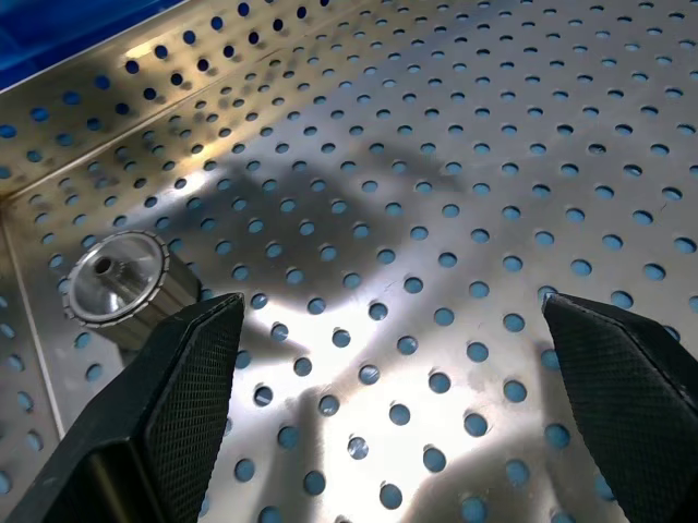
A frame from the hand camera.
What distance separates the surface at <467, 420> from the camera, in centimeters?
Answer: 12.2 centimeters
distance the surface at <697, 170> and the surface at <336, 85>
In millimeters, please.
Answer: 151 millimeters
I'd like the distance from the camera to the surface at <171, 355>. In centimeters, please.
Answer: 6.9 centimeters
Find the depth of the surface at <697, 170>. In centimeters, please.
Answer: 15.2 centimeters
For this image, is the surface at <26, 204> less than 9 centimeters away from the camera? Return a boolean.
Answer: False
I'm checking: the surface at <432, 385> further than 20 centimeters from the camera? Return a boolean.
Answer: False
